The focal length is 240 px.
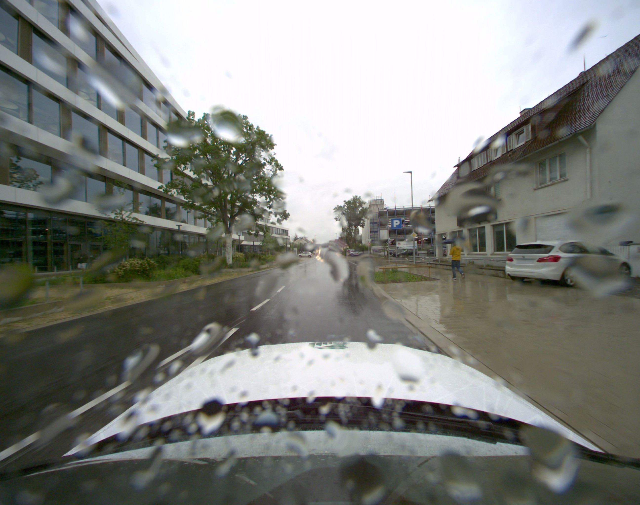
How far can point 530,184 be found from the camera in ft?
44.5

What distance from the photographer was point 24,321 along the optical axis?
5.51 meters

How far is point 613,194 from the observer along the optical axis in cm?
1031

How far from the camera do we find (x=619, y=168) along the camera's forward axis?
406 inches

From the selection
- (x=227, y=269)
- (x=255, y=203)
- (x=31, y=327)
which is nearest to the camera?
(x=31, y=327)

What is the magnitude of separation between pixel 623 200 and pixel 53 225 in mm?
37006

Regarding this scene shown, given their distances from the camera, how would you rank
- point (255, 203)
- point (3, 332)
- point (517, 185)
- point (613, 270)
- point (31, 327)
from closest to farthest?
point (3, 332) < point (31, 327) < point (613, 270) < point (517, 185) < point (255, 203)

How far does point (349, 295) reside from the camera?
8.33 meters

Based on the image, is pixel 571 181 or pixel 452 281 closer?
pixel 452 281

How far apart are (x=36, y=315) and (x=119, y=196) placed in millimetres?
10656

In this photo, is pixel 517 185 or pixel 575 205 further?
pixel 517 185

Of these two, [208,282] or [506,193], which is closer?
[208,282]

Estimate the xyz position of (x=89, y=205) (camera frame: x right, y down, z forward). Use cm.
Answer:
(-2182, -420, 2218)

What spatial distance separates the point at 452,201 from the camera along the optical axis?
22.2 meters

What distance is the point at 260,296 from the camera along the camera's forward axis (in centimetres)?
834

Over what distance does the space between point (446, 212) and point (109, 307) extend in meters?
24.3

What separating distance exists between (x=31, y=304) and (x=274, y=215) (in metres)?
19.8

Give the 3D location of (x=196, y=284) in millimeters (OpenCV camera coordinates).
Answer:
(-6241, 1632, 11710)

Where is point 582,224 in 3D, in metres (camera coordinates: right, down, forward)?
(11.91, -1.23, 11.05)

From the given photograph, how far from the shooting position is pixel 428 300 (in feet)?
23.0

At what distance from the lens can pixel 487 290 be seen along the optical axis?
26.4 feet

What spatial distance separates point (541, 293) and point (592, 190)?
6.30 m

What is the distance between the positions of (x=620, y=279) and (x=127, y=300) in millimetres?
16956
